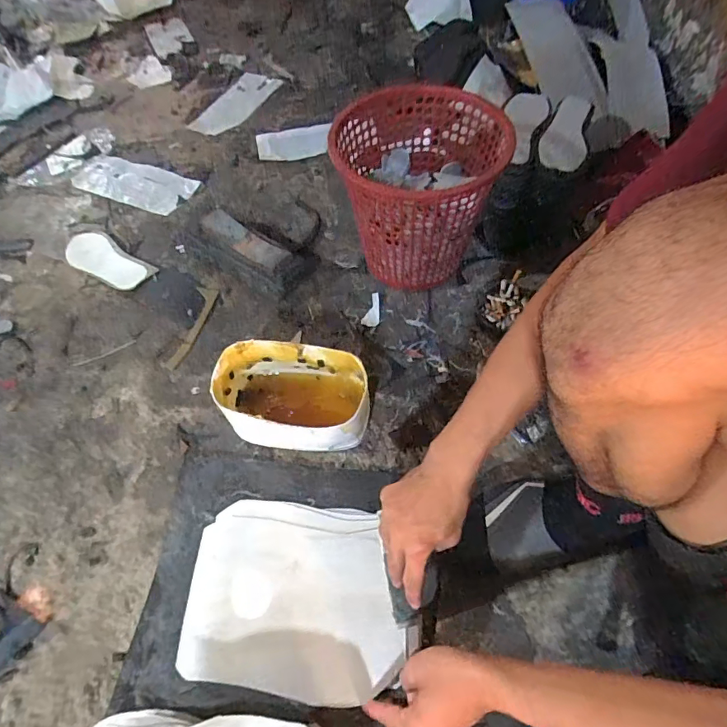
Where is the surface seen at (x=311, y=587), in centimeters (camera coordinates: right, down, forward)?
(-6.2, 27.1, 55.3)

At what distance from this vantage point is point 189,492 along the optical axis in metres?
0.624

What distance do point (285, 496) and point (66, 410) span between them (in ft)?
1.271

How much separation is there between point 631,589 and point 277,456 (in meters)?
0.471

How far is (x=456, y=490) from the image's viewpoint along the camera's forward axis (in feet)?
1.512

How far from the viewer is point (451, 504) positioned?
1.505 ft

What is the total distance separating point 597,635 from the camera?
517 millimetres

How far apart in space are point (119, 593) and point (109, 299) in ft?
1.668

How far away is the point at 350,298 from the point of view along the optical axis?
81.7 cm

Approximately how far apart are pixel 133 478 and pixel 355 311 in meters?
0.434

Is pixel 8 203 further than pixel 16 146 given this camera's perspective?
No

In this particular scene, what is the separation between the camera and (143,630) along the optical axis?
0.543 metres

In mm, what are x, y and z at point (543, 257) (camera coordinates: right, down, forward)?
(342, -201, 865)

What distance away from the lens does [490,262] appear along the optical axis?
857 mm

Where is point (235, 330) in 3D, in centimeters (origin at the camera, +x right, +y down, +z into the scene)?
(-22.2, -5.6, 79.0)

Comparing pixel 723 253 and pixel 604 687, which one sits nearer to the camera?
pixel 723 253

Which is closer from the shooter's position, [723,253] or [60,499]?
[723,253]

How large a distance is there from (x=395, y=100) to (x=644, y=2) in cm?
82.9

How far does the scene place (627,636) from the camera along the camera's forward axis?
0.507 metres

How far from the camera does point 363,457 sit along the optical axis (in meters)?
0.656

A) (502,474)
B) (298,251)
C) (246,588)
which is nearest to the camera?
(246,588)

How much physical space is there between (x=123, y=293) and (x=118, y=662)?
593mm

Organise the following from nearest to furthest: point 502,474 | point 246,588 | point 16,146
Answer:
point 246,588
point 502,474
point 16,146
